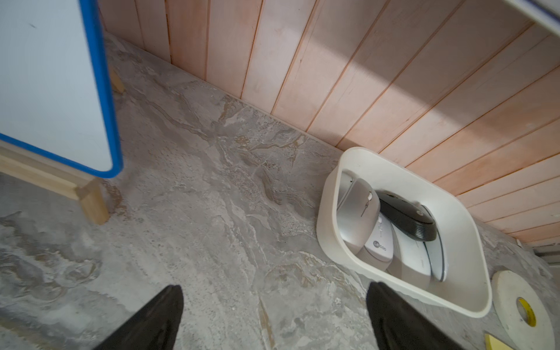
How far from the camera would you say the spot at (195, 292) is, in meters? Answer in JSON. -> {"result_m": 0.214}
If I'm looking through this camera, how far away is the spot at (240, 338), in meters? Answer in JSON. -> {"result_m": 0.209}
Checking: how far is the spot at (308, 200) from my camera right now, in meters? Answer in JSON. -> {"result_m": 0.305}
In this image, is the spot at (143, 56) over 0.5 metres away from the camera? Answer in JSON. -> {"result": false}
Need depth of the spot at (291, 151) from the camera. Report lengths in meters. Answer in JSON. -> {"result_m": 0.334}
